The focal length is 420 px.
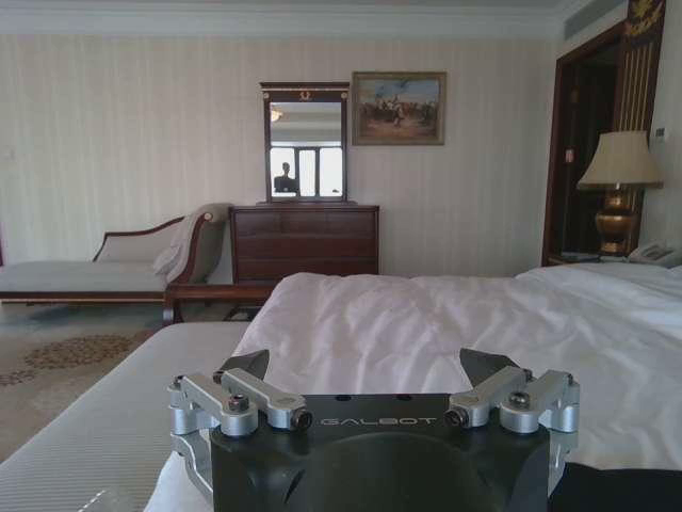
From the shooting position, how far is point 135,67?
346.9 cm

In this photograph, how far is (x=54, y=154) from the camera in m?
3.55

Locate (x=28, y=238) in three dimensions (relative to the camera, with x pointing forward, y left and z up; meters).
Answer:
(3.648, 2.753, 0.204)

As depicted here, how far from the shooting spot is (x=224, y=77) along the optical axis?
138.26 inches

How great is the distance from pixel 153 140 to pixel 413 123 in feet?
7.33

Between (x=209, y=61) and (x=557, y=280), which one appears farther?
(x=209, y=61)

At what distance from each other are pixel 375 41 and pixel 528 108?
1.44 metres

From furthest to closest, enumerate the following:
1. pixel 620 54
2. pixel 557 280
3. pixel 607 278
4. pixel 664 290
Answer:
pixel 620 54
pixel 557 280
pixel 607 278
pixel 664 290

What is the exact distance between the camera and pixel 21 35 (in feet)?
11.14

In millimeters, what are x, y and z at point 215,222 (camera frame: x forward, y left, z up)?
(3090, 934, 289)

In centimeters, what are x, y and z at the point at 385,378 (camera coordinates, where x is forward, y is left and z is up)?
(82.1, -8.3, -22.7)

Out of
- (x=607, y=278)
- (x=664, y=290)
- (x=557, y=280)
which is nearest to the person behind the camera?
(x=664, y=290)

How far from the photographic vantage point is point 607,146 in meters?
2.42

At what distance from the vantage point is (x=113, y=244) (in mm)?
3568

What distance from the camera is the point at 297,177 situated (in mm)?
3635

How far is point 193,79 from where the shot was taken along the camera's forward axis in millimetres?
3503

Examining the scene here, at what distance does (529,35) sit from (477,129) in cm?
87.4

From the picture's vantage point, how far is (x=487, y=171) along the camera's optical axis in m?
3.72

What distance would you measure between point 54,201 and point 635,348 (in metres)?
4.19

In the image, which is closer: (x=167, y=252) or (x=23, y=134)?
(x=167, y=252)

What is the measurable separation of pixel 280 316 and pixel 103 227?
318.2cm

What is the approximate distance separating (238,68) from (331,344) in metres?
3.21
